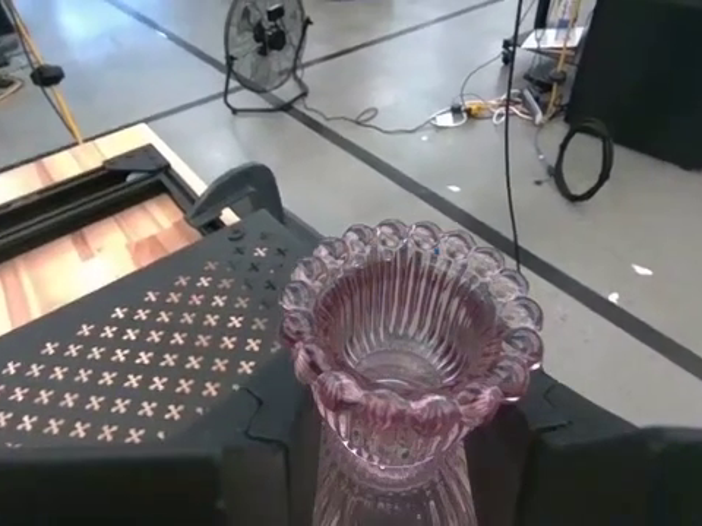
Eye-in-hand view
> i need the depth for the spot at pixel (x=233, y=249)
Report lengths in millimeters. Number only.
246
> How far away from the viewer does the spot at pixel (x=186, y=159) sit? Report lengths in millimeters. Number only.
2218
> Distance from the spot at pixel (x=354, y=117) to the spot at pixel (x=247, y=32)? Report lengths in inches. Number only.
26.6
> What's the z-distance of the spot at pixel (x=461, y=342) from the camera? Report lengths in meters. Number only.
0.081
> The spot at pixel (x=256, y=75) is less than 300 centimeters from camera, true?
yes
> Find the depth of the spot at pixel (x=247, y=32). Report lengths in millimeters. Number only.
2355
